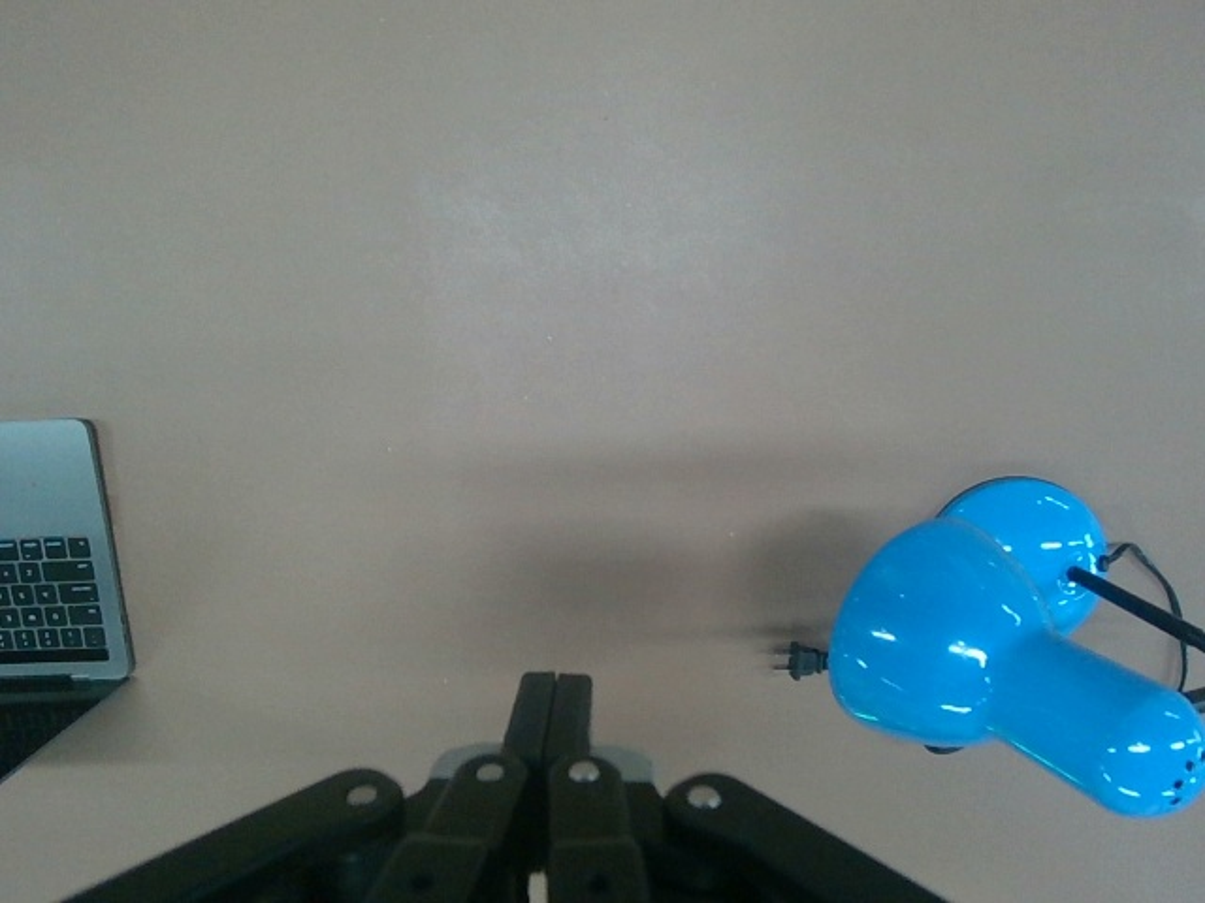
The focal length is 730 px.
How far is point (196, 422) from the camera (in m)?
0.551
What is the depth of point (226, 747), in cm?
59.8
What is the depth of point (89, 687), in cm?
57.6
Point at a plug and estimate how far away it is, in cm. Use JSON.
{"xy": [801, 659], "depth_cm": 55.9}
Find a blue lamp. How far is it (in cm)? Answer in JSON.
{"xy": [1008, 659], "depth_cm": 31.2}
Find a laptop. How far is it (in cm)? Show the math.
Location: (57, 554)
Edges: (66, 420), (66, 727)
Size in the image = 727 - 420 = 307 px
Real size ≈ 22.6 cm
Distance = focal length · real size / size in the image = 730 · 22.6 / 307 = 53.7 cm
